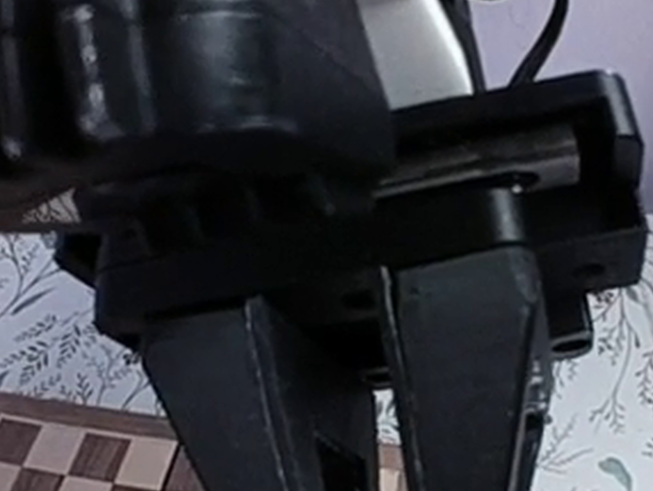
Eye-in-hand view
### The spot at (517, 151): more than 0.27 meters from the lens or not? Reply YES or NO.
NO

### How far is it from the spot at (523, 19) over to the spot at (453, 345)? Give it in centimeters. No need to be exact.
52 centimeters

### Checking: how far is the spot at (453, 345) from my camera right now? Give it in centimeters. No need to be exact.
11 centimeters

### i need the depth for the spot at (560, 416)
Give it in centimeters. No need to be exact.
45 centimeters

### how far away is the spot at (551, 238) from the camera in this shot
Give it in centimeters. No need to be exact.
12 centimeters

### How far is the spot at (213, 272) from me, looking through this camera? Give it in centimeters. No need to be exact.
12 centimeters

